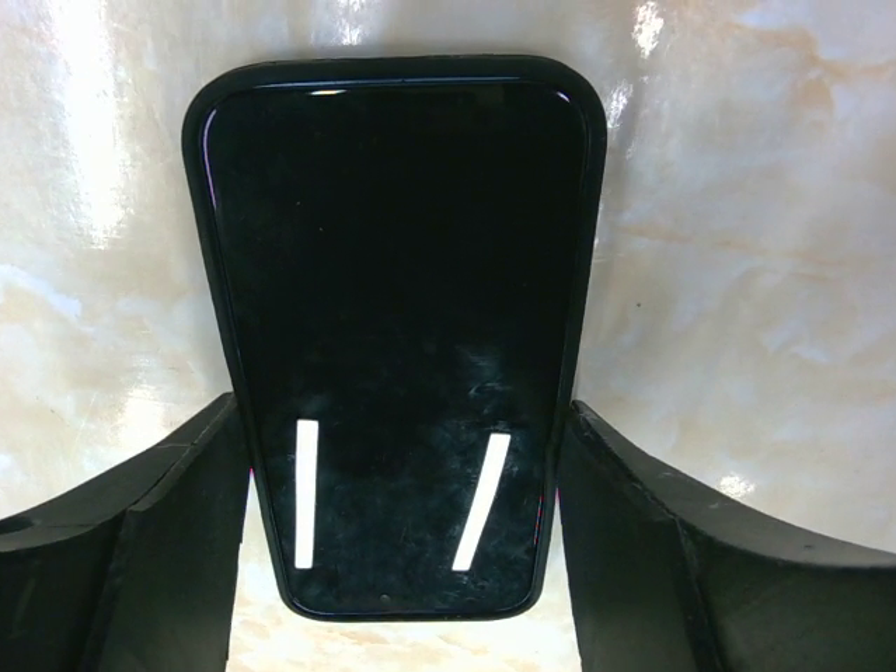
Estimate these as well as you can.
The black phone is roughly 7.6 centimeters across.
